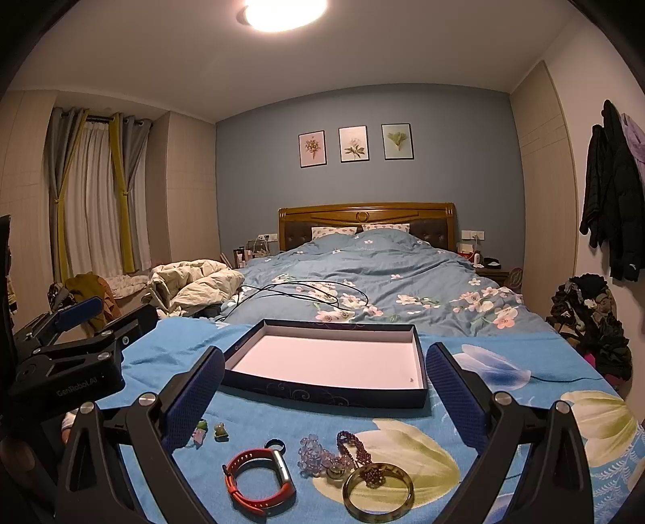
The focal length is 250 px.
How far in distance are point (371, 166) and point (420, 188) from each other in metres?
0.533

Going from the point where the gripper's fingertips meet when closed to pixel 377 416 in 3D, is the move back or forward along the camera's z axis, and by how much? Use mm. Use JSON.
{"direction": "forward", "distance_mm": 127}

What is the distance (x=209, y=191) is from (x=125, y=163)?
1.187 m

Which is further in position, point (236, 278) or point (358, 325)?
point (236, 278)

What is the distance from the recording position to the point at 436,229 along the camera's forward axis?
7.036ft

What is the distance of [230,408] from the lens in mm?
275

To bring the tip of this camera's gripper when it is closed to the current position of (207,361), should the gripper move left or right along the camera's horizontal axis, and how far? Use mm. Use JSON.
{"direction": "left", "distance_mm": 50}

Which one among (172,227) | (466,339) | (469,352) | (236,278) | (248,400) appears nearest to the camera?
(248,400)

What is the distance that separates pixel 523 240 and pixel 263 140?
3.107 metres

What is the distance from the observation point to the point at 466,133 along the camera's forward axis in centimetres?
187.6

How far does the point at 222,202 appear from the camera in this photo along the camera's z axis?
289.1 cm

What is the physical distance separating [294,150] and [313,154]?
0.223 m

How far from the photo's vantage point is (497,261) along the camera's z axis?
2040 millimetres

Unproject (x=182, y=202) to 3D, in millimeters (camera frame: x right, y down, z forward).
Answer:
(-1578, -856, 2341)

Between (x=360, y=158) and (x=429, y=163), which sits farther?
(x=360, y=158)

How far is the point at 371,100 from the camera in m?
2.077

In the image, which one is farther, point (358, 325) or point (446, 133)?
point (446, 133)

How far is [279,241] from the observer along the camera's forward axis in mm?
2666

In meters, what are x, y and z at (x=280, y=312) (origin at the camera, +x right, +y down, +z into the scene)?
(-0.131, 0.099, 0.733)

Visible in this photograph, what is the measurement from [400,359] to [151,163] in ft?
10.043

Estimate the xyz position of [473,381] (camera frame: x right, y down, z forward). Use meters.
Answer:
(0.054, 0.037, 0.072)

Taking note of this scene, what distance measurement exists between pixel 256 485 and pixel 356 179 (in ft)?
8.303

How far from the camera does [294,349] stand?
42.9 cm

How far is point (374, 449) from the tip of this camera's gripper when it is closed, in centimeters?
16.7

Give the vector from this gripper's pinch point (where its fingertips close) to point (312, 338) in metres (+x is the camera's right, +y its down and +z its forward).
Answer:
(-0.024, 0.077, 0.337)

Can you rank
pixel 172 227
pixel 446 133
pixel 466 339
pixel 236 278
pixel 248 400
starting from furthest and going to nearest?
pixel 172 227 → pixel 446 133 → pixel 236 278 → pixel 466 339 → pixel 248 400

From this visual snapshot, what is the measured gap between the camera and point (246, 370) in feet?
1.199
